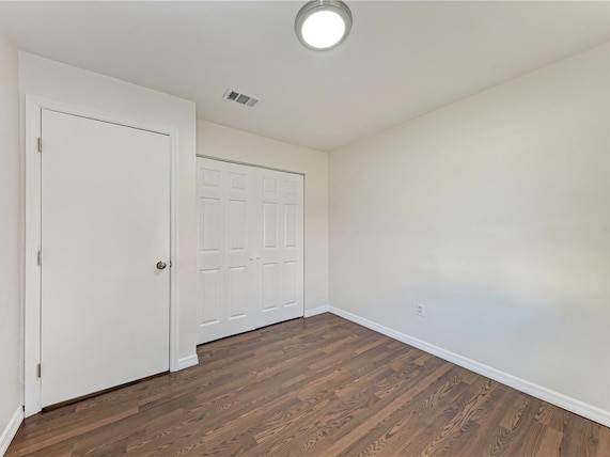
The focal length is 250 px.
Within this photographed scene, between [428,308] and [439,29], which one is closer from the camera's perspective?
[439,29]

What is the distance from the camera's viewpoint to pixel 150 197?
6.49 ft

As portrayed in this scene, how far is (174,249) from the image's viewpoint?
6.88ft

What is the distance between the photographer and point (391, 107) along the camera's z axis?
2.34 m

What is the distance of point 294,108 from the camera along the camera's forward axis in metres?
2.33

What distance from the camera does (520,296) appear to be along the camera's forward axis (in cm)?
193

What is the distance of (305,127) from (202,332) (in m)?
2.46

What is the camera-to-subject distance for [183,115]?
7.02 feet

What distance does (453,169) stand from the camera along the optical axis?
230 centimetres

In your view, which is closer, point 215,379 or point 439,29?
point 439,29

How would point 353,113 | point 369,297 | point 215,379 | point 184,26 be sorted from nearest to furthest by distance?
point 184,26 < point 215,379 < point 353,113 < point 369,297

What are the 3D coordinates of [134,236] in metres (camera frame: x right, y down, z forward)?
(-1.34, 0.06, 1.91)

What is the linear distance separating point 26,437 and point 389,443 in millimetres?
2108

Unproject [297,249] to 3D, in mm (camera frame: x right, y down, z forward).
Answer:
(-110, 283, 3377)

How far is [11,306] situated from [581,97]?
3.80 metres

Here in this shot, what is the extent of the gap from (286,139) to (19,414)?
3.17m

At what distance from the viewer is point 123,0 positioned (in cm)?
122

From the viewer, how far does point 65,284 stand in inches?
65.7

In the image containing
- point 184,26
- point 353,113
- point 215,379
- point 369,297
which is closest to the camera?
point 184,26

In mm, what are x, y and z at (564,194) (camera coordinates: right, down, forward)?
(1764, -229, 1740)

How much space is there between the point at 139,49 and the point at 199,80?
1.34 ft

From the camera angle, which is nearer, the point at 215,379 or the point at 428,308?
the point at 215,379

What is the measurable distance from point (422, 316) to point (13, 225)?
3.25 meters
